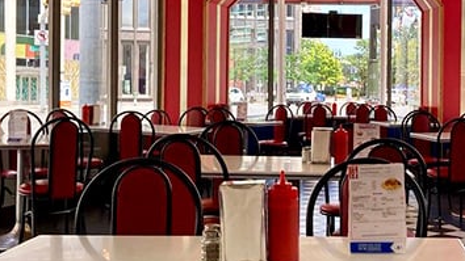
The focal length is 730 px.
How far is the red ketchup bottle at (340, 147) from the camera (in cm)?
466.8
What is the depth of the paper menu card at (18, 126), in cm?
576.6
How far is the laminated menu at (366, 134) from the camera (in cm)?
468.0
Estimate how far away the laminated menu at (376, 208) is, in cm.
222.7
